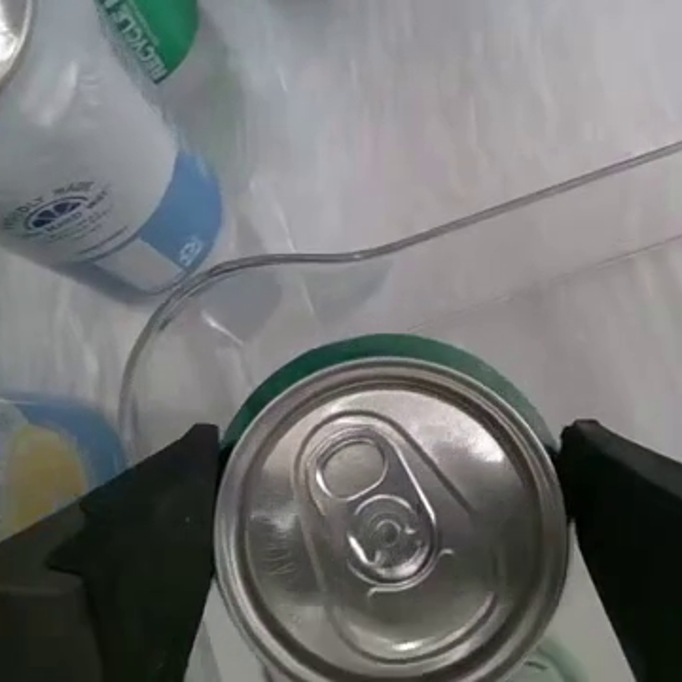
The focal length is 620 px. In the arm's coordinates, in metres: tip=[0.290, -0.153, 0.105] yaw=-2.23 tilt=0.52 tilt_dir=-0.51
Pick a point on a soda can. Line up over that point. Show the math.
Soda can: at (393, 542)
Spot straight below the gripper: (400, 445)
Offset right in the picture ≈ -0.001 m
Offset up in the picture ≈ -0.015 m
Picture right, in the arm's axes = (cos(yaw), sin(yaw)) = (cos(-2.23), sin(-2.23)) = (-0.612, -0.790)
Picture up, in the arm's axes = (-sin(yaw), cos(yaw)) = (0.790, -0.612)
Move = offset right × picture right + offset up × picture up = -0.001 × (-0.612, -0.790) + (-0.015) × (0.790, -0.612) = (-0.011, 0.010) m
Target = tip + move = (0.290, -0.153) + (-0.011, 0.010) = (0.279, -0.143) m
Distance to move = √((-0.011)² + 0.010²) = 0.015 m
Lined up to begin with (within 0.02 m)? 0.015 < 0.02, so yes
